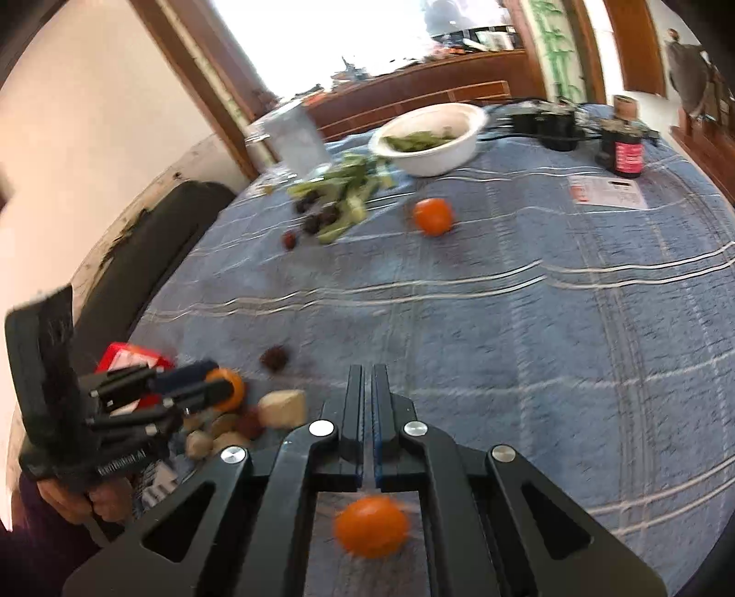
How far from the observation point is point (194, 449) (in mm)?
177

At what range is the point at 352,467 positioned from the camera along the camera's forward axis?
0.07m

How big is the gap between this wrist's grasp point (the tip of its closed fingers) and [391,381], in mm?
42

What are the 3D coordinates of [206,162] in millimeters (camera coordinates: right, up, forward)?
(-908, 807, 1292)

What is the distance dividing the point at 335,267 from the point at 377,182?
5.77 inches

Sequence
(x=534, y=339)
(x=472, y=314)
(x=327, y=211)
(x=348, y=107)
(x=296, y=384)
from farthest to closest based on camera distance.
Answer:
(x=348, y=107)
(x=327, y=211)
(x=296, y=384)
(x=472, y=314)
(x=534, y=339)

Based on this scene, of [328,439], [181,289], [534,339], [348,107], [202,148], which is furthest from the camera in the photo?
[202,148]

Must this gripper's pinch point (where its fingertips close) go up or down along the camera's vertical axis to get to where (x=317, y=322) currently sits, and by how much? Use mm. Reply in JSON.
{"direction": "up", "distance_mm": 21}

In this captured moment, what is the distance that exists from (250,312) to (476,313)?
21.8 cm

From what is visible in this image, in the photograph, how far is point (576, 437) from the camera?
98 millimetres

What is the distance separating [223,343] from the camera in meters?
0.27

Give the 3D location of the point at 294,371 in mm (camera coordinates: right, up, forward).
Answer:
(-53, -51, 203)

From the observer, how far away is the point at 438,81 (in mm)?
682

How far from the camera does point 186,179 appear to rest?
105.9cm

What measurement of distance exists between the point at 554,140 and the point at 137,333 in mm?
706

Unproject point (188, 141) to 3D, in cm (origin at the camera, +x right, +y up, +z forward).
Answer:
(-99.3, 91.1, 116.4)

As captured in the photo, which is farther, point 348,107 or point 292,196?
point 348,107

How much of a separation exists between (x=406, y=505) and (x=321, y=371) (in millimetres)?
107

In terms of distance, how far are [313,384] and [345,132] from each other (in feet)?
3.37

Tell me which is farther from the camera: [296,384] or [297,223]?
[297,223]

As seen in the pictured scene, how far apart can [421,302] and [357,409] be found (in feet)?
0.40

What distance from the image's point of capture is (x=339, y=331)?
8.25 inches

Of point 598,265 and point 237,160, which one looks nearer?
point 598,265

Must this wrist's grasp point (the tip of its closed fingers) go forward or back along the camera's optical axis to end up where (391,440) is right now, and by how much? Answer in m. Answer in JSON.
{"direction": "back", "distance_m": 0.057}

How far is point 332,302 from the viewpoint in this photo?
23.2 centimetres

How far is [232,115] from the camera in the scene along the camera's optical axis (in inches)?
44.79

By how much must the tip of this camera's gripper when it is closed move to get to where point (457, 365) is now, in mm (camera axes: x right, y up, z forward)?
(53, 0, 26)
